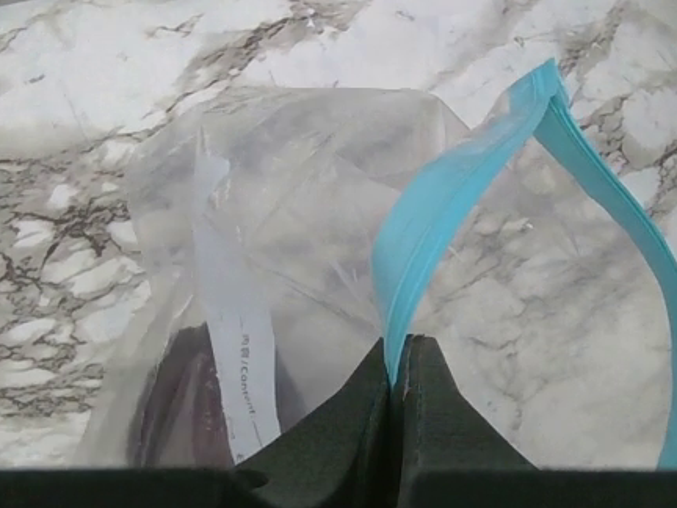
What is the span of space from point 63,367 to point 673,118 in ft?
1.318

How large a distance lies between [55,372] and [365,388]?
10.93 inches

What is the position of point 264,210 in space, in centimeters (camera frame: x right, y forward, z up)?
(-3.9, 38.2, 2.3)

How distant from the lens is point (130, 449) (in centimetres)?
33.8

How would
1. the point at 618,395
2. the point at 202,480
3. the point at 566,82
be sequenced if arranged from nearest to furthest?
the point at 202,480 < the point at 618,395 < the point at 566,82

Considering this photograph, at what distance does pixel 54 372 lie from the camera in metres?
0.347

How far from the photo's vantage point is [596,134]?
0.429 meters

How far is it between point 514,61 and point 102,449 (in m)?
0.332

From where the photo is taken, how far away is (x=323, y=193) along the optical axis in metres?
0.390

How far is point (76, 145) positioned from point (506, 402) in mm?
272

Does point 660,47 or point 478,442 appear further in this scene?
point 660,47

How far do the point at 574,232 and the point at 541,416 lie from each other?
4.54 inches

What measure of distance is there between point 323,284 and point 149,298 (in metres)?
0.089

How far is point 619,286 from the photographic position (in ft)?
1.294

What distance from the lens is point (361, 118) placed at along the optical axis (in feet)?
1.330

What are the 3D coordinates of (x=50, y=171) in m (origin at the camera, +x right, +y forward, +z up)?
(-0.149, 0.381, 0.043)

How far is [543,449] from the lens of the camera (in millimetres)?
357

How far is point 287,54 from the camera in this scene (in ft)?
1.383

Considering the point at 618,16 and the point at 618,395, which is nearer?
the point at 618,395

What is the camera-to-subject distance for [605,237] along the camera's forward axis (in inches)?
15.92

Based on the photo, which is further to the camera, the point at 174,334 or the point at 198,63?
the point at 198,63

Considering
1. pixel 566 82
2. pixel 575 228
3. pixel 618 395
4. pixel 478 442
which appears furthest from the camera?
pixel 566 82

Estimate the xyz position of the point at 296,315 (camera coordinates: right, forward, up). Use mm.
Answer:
(-20, 364, -33)
